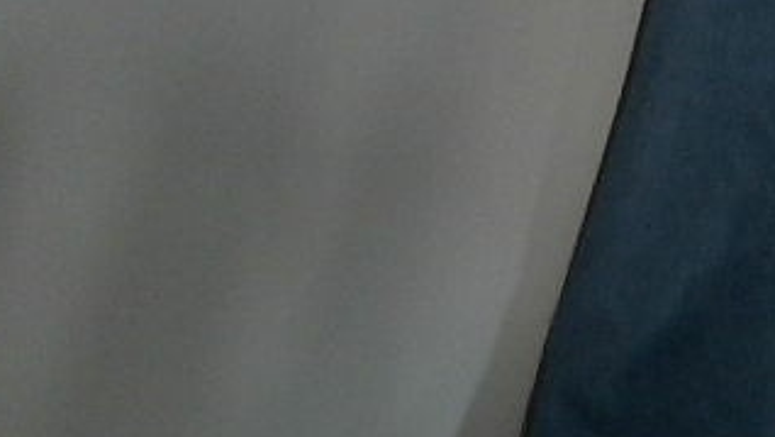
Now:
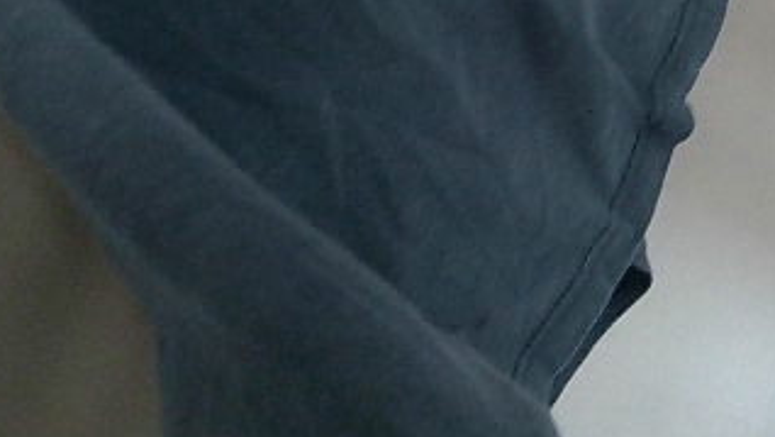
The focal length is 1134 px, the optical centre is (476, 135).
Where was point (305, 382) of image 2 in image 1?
moved
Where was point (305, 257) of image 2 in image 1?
moved
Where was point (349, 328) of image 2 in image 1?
moved
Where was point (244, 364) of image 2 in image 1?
moved
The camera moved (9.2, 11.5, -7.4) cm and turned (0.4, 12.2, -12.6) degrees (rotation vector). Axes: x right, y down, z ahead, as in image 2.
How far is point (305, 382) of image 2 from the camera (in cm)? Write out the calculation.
Same point in image 1: it moved, so can't triangulate
Depth ≈ 16.0 cm
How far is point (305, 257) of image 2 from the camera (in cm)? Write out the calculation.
Same point in image 1: it moved, so can't triangulate
Depth ≈ 16.6 cm
